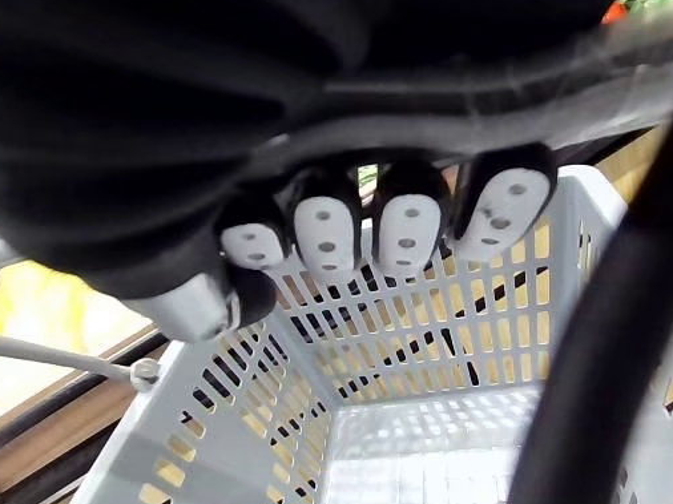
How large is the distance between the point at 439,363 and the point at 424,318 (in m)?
0.047

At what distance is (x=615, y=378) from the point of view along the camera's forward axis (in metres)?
0.071

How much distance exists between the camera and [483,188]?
0.081 metres

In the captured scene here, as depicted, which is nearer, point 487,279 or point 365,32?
point 365,32

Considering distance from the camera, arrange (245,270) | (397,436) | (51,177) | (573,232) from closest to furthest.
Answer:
(51,177)
(245,270)
(573,232)
(397,436)

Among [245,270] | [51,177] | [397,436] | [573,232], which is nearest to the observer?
[51,177]

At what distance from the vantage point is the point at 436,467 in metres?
0.325

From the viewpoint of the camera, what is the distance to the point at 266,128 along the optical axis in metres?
0.062

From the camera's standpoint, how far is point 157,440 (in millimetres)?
201

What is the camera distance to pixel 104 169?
57 millimetres

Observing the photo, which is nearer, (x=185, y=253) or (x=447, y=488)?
(x=185, y=253)

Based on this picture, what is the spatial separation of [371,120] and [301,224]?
0.085 feet

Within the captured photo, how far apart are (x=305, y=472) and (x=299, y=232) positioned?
0.982 feet

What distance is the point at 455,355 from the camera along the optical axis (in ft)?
1.116

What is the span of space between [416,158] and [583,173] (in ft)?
0.678

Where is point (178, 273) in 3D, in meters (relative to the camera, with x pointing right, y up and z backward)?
(-0.029, -0.004, -0.075)

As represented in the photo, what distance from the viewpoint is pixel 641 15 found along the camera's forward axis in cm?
6.9

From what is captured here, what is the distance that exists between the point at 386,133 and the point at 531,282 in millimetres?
243

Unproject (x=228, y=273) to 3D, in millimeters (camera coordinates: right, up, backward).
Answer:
(-25, -5, -93)

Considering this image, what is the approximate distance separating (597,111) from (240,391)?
262 millimetres

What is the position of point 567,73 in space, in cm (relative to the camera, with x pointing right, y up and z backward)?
(3.6, 2.8, -6.5)

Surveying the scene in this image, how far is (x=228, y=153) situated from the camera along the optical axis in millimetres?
62
